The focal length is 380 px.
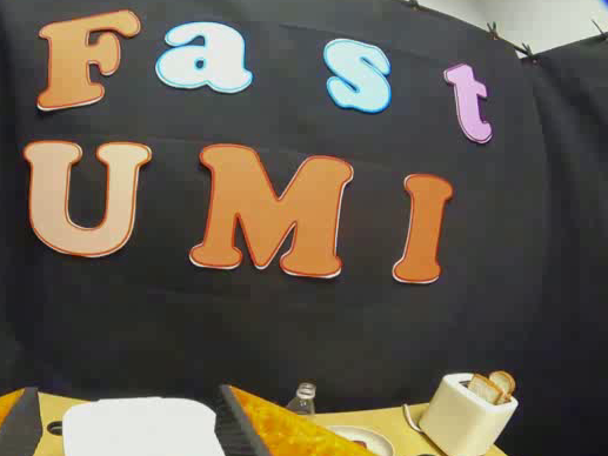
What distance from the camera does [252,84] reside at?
0.860 meters

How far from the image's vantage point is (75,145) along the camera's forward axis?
747mm

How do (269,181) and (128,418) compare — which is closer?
(128,418)

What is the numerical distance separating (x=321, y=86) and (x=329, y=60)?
0.096 meters

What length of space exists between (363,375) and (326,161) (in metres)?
0.626

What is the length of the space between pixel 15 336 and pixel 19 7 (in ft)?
3.695

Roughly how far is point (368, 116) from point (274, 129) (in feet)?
0.858

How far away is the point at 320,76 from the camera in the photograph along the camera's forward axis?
35.73 inches

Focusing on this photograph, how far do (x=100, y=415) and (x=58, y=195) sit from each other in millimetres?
614

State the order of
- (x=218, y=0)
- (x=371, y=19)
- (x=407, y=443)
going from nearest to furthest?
(x=407, y=443)
(x=218, y=0)
(x=371, y=19)

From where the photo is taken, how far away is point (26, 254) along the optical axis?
74.3 centimetres

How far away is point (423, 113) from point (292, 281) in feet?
2.081

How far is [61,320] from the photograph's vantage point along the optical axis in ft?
2.474

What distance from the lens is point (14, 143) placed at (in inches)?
28.13

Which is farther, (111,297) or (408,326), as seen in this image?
(408,326)

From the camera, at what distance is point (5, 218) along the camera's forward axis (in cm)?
72.5

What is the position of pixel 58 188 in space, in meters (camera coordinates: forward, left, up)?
(0.743, 0.569, 0.115)

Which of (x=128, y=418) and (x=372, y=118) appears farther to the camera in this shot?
(x=372, y=118)

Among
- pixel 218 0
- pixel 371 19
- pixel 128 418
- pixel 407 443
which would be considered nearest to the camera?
pixel 128 418

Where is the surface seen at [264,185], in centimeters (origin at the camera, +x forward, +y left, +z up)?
(86.0, 8.9, 11.0)

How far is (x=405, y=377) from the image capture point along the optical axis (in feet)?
3.272

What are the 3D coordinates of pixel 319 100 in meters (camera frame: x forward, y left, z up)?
(0.905, -0.062, 0.351)

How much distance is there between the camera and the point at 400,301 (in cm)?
97.4
